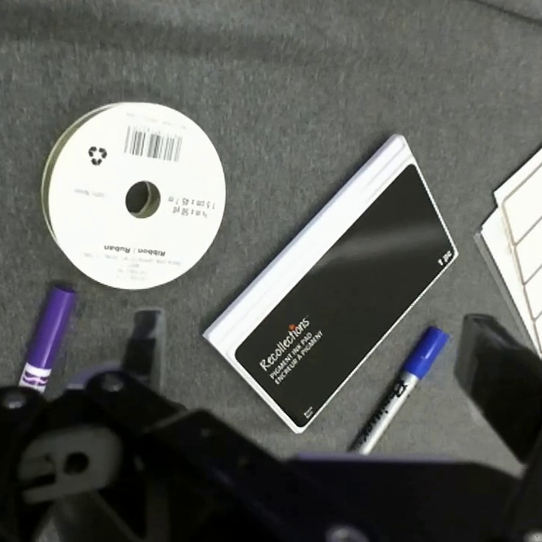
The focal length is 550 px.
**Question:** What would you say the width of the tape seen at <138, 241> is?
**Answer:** about 0.102 m

